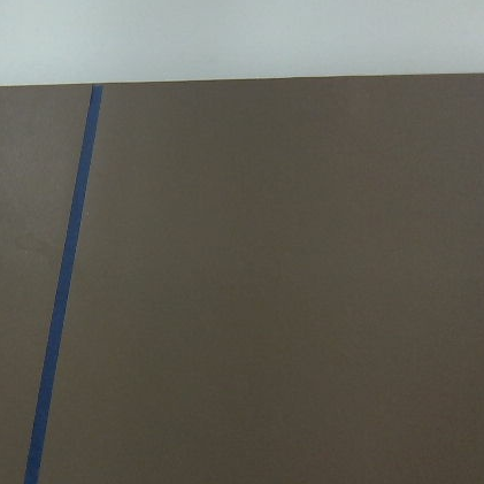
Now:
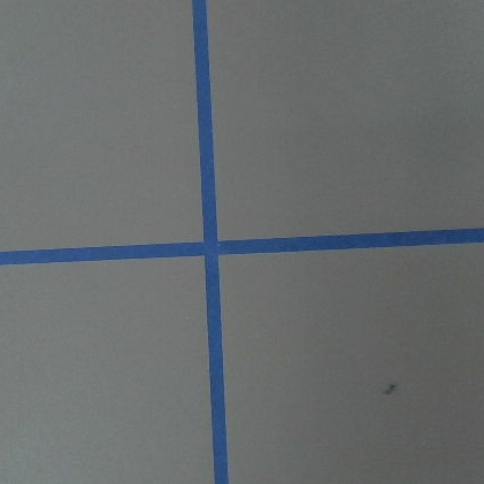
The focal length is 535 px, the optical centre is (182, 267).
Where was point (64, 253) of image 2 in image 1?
out of view
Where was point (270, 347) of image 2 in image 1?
out of view
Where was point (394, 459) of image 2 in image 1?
out of view
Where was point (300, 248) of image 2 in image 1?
out of view
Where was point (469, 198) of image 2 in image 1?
out of view
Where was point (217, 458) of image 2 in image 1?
out of view
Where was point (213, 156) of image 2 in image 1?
out of view
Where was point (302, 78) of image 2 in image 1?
[135, 435]
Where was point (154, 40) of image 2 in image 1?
[8, 372]
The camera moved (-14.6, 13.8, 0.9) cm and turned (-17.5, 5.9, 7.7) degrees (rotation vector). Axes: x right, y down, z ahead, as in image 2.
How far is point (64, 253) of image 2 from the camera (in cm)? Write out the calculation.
Match in image 1: out of view, so can't triangulate
Depth ≈ 39.1 cm
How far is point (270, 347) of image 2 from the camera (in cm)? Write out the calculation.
Match in image 1: out of view, so can't triangulate
Depth ≈ 38.0 cm
